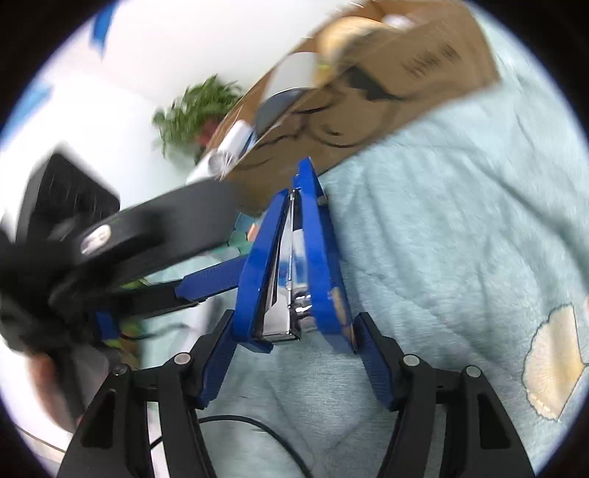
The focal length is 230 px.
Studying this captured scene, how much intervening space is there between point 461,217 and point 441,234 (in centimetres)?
1.7

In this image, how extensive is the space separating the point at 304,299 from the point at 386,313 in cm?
5.7

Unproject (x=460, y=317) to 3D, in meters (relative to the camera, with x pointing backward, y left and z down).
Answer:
(-0.092, -0.084, 0.033)

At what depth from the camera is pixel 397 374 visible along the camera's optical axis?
0.069 meters

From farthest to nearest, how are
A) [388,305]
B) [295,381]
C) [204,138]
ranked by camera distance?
[204,138], [295,381], [388,305]

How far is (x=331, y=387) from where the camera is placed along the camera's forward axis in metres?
0.129

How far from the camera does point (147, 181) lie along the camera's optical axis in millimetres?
758

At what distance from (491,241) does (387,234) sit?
72mm

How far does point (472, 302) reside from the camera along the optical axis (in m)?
0.090

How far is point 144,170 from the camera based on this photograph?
74.8 centimetres

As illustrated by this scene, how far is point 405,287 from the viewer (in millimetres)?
124

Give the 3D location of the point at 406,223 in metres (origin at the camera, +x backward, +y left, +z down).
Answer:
(-0.139, -0.074, -0.020)

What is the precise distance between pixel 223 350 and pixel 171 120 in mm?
980

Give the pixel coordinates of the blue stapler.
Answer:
(291,265)

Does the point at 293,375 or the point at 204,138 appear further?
the point at 204,138

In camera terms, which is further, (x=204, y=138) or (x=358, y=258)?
(x=204, y=138)

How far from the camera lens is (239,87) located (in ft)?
2.489

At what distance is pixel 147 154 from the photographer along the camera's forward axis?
75.6cm
